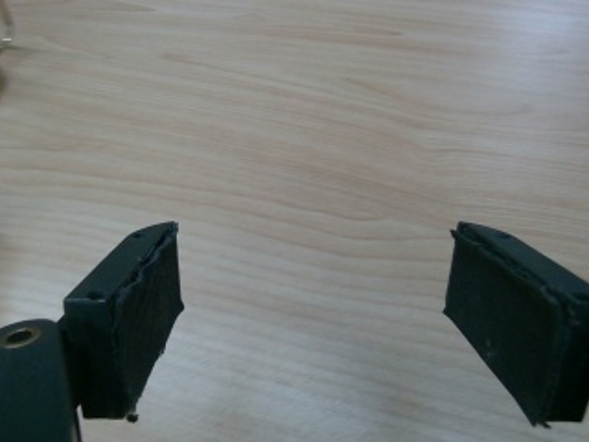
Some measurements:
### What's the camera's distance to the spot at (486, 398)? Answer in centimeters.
12.6

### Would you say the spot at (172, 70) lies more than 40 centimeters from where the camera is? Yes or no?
No

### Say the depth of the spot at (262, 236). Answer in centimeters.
16.4

